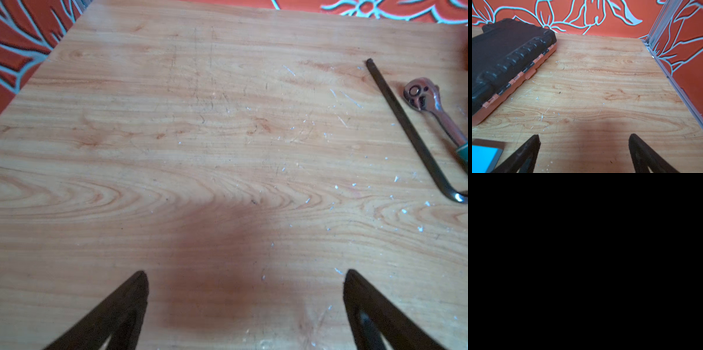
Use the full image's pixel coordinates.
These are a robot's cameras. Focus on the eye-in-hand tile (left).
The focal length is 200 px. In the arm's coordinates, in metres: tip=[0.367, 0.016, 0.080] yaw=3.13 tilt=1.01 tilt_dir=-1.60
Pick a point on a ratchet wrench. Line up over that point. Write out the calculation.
Ratchet wrench: at (448, 127)
Going straight down, the gripper lands at: (243, 285)
Offset right in the image ≈ 0.220 m
Offset up in the image ≈ 0.141 m
Image right, in the arm's axes = (cos(yaw), sin(yaw)) = (cos(3.13), sin(3.13)) = (-1.000, 0.012)
Image up, in the arm's axes = (-sin(yaw), cos(yaw)) = (-0.012, -1.000)
Move = offset right × image right + offset up × image up = 0.220 × (-1.000, 0.012) + 0.141 × (-0.012, -1.000) = (-0.222, -0.138) m
Target = tip + move = (0.367, 0.016) + (-0.222, -0.138) = (0.145, -0.122) m
Distance to move = √((-0.222)² + (-0.138)²) = 0.261 m
Lined up already (within 0.02 m)? 0.261 ≥ 0.02, so no
